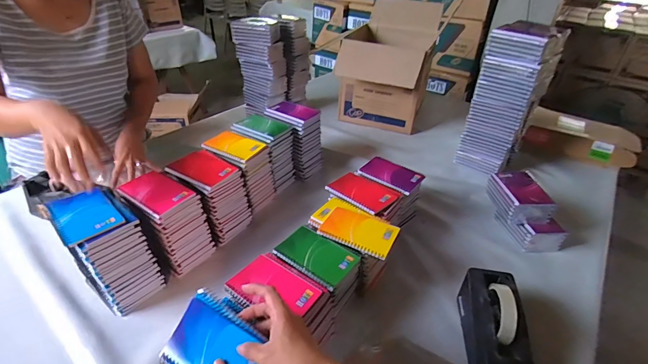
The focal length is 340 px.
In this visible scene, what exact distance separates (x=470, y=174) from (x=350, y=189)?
19.44 inches

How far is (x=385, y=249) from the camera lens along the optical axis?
1.892ft

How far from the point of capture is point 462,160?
3.365 ft

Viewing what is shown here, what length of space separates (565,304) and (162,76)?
2509 mm

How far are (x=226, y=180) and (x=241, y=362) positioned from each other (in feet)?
1.252

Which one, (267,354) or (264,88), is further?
(264,88)

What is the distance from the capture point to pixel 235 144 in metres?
0.779

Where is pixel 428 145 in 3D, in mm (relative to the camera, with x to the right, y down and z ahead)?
(342, -119, 1111)

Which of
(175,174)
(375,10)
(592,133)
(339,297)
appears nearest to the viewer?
(339,297)

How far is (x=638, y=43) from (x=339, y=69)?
1916mm

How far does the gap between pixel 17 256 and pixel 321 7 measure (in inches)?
79.11

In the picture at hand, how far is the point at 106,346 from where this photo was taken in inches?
21.67

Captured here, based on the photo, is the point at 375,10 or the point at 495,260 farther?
the point at 375,10

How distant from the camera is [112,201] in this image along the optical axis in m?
0.598

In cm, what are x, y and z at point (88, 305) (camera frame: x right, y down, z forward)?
(-42.5, 22.3, 61.1)

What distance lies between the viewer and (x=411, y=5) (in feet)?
4.182

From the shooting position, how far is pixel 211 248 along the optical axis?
71.8 centimetres

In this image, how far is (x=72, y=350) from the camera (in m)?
0.541

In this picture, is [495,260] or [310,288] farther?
[495,260]

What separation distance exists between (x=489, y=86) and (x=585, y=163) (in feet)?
1.395

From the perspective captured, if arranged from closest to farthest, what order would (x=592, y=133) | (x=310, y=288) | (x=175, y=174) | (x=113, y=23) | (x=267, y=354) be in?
(x=267, y=354) → (x=310, y=288) → (x=175, y=174) → (x=113, y=23) → (x=592, y=133)

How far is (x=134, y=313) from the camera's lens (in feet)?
1.998

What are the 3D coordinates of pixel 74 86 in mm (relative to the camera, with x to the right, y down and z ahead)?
(-595, -227, 810)
